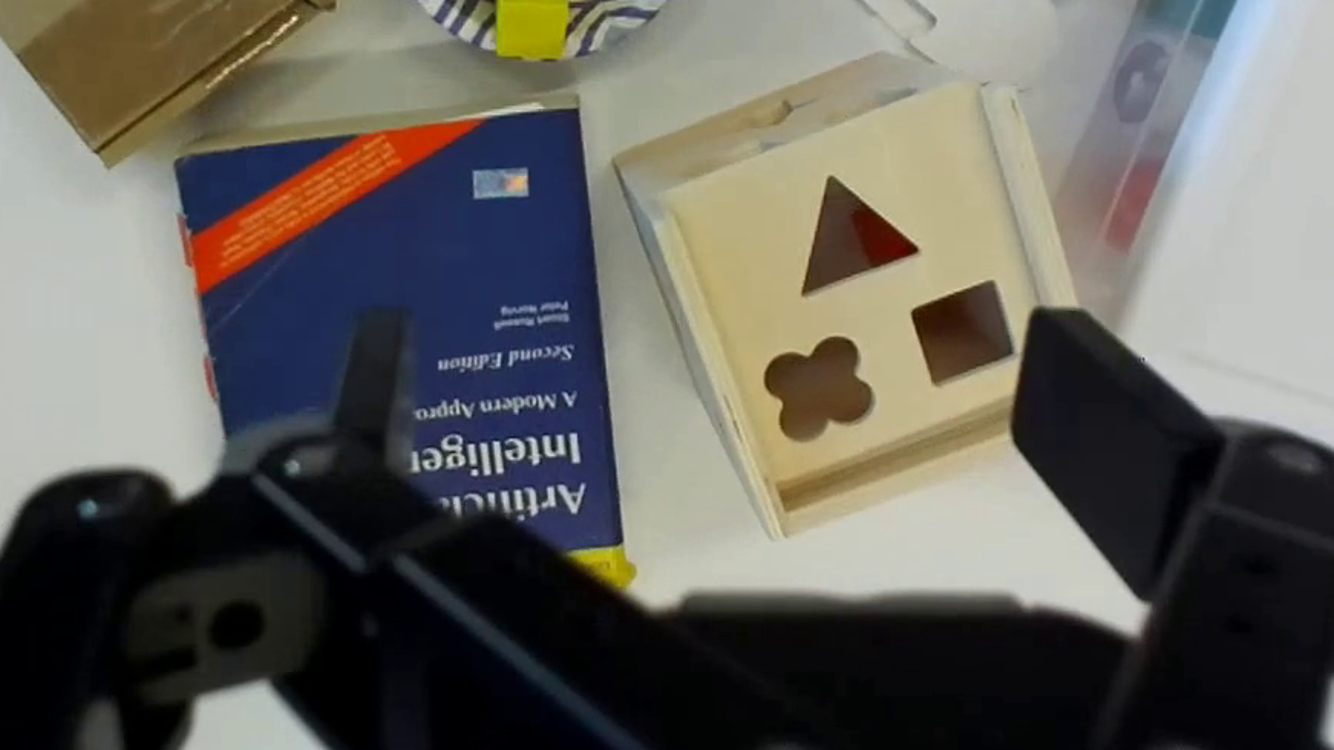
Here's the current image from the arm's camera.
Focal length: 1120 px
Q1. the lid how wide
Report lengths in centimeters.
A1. 12.6 centimetres.

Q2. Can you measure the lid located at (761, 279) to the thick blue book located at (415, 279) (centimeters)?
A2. 16.6 centimetres.

